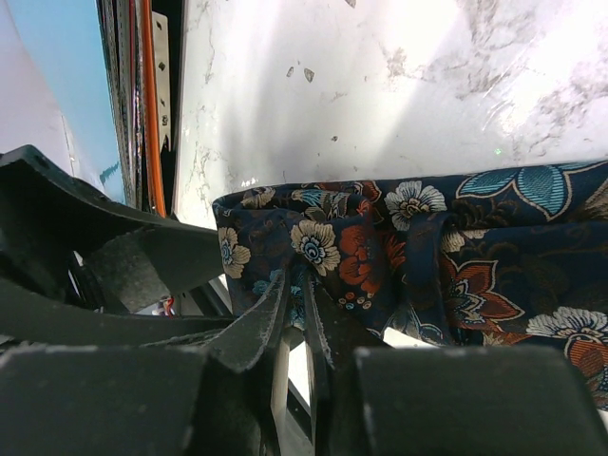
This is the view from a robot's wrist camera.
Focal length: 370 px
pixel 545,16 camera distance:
3.4in
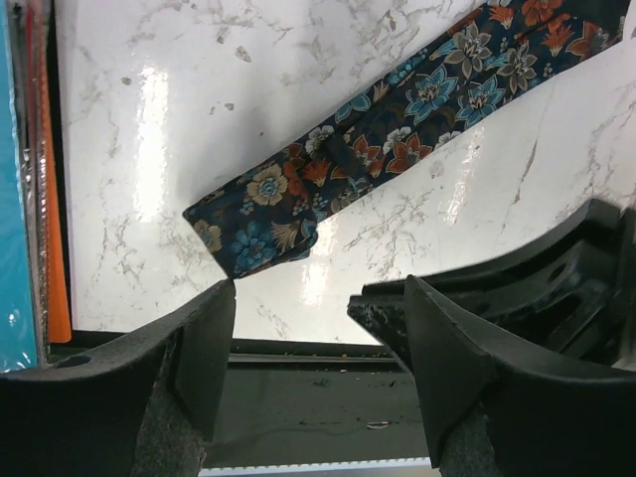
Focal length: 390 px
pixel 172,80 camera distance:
9.7in
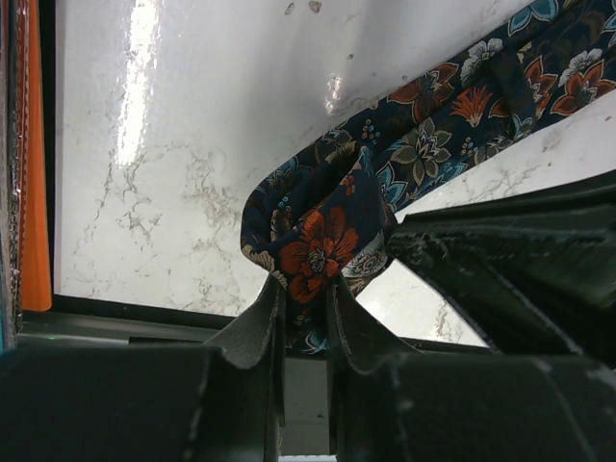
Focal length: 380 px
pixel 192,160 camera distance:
7.5in
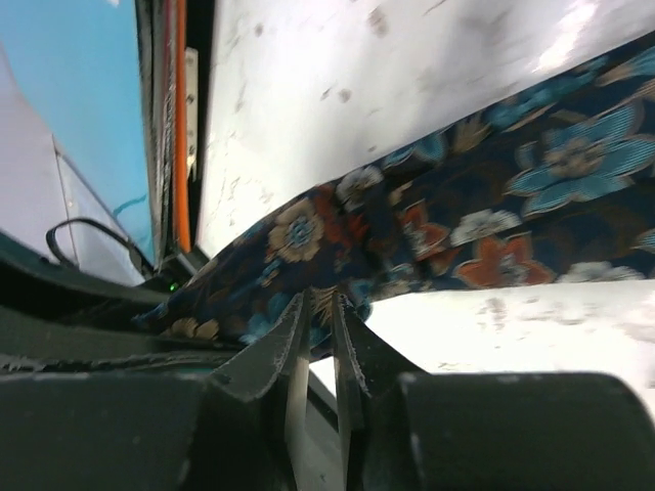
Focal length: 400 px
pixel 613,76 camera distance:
4.4in
